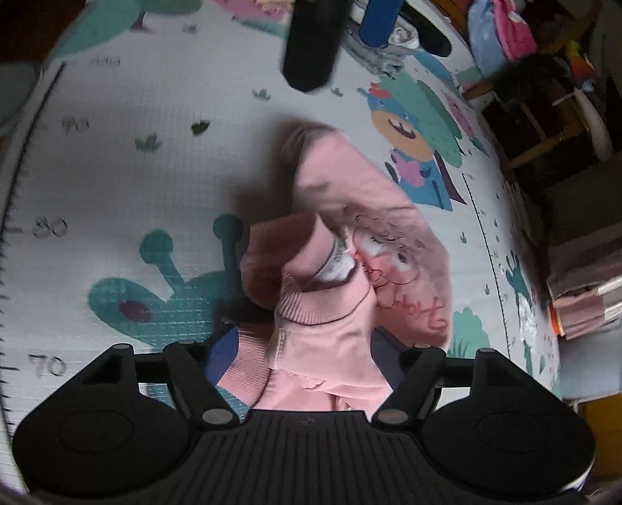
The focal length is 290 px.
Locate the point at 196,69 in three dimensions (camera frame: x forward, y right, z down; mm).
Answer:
(297, -139, -226)

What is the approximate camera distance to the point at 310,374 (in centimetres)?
15.9

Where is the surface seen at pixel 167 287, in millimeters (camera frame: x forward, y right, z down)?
(212, -112, 27)

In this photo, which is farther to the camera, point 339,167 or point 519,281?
point 519,281

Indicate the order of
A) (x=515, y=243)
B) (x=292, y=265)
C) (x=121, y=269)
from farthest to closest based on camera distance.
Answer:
(x=515, y=243) → (x=121, y=269) → (x=292, y=265)

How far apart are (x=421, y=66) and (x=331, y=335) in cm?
102.0

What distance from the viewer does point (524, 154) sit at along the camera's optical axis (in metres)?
0.88

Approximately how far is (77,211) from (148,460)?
8.95 inches

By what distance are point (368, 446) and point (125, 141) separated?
0.29 metres

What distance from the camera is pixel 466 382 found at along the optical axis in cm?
7.4

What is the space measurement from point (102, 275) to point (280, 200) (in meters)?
0.18

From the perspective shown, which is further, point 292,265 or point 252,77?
point 252,77

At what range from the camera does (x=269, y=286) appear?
8.22 inches

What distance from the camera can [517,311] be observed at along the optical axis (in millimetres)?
609

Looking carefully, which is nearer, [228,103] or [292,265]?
[292,265]

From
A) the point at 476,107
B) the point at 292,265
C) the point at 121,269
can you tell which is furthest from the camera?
the point at 476,107

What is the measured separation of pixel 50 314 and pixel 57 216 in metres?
0.08

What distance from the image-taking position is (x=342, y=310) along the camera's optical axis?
16.9 centimetres

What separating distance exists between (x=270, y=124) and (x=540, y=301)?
0.99 m

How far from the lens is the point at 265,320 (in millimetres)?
247

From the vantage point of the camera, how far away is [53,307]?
153mm

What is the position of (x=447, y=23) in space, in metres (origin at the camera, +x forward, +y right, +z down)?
(0.715, 0.473, -0.791)

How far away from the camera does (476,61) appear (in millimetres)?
871
